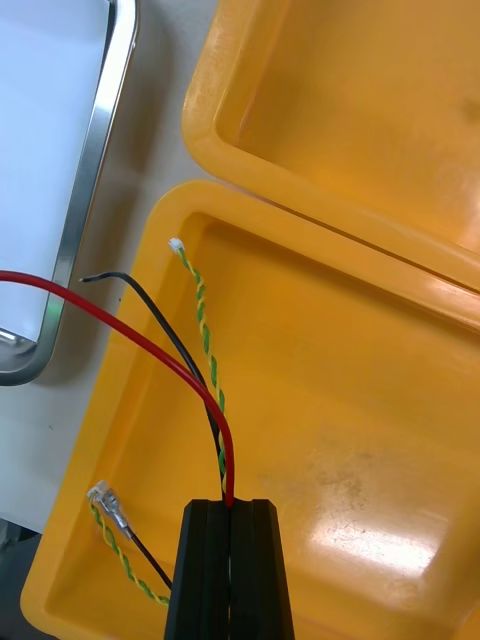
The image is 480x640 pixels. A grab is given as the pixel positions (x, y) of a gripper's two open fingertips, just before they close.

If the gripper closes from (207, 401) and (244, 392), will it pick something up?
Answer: No

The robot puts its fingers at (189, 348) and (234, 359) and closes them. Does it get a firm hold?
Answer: Yes

